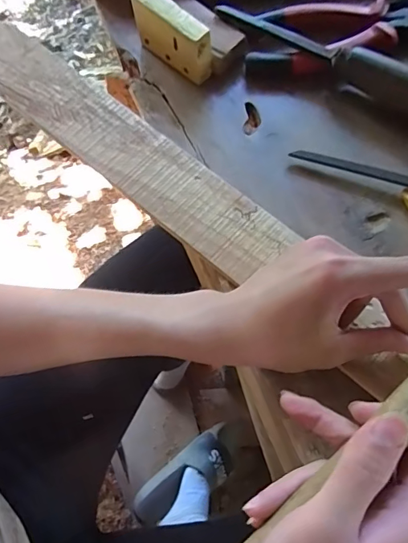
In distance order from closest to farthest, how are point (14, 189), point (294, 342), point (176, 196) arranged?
point (294, 342)
point (176, 196)
point (14, 189)

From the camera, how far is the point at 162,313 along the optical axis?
306mm

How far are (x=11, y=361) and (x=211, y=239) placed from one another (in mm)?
185

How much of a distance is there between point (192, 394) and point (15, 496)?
58.1 cm

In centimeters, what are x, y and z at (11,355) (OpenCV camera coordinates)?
(-14.7, 6.6, 33.1)

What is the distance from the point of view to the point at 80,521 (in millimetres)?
476

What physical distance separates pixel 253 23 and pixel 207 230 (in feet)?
0.66

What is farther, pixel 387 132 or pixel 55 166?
pixel 55 166

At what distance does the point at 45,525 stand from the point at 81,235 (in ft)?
3.13

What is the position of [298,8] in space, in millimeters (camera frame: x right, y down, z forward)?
(86, -234, 444)

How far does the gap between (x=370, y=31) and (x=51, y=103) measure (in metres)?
0.29

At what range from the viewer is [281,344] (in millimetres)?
275

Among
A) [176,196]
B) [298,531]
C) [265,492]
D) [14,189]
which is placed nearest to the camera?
[298,531]

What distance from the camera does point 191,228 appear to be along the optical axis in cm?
35.8

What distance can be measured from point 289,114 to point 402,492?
324 millimetres

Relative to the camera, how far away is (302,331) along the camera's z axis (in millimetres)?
267

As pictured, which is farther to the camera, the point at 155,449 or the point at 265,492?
the point at 155,449

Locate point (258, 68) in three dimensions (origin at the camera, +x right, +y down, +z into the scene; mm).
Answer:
(49, -179, 432)

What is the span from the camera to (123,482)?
0.92 meters

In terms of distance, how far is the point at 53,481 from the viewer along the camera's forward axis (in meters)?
0.50

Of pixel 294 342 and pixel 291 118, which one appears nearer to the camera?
pixel 294 342

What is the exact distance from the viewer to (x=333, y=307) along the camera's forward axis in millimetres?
258

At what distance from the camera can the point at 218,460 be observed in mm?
853
